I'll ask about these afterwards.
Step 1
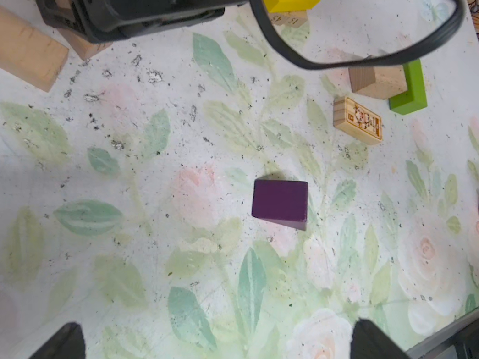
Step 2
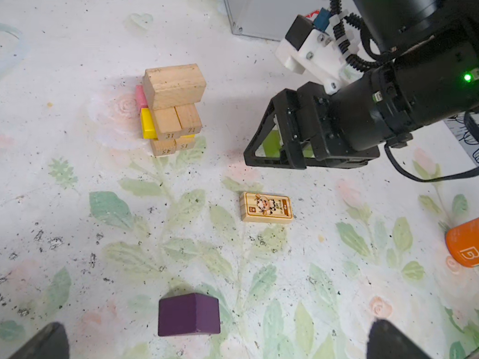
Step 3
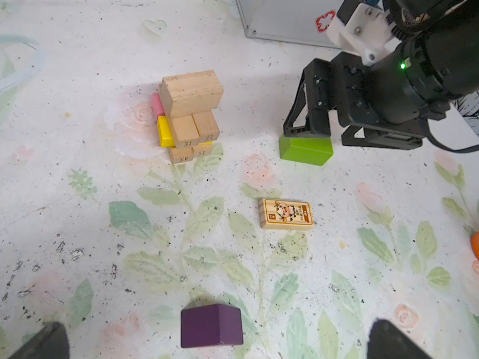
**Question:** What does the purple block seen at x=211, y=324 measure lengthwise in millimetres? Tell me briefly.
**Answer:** around 56mm

